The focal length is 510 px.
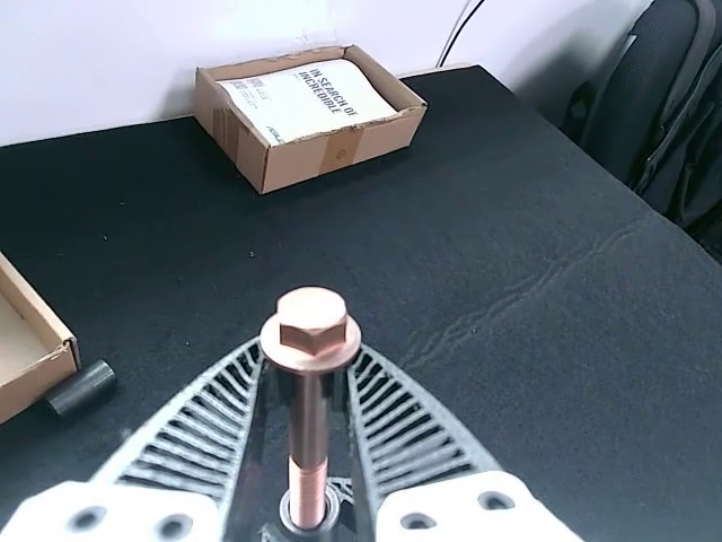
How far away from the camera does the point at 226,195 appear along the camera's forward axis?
1.660 ft

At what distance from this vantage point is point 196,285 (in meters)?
0.413

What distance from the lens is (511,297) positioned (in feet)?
1.564

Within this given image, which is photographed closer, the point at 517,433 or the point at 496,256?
the point at 517,433

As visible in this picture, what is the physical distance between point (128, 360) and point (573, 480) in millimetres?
317

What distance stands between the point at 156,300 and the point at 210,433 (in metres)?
0.327

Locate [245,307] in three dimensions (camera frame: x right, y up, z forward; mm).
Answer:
(-94, -31, 406)

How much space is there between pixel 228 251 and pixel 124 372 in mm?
141

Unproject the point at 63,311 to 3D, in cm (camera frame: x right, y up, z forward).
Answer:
(-21.7, -3.1, 37.1)

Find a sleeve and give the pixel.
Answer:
(80,387)

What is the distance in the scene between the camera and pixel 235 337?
0.383 m

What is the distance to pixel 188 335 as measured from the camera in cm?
37.6

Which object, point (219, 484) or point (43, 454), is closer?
point (219, 484)

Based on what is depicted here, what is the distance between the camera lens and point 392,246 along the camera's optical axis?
0.497 metres

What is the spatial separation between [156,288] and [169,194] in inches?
4.88

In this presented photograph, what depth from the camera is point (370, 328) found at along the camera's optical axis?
416 mm

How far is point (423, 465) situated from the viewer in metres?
0.089

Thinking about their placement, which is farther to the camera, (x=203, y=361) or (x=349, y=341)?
(x=203, y=361)
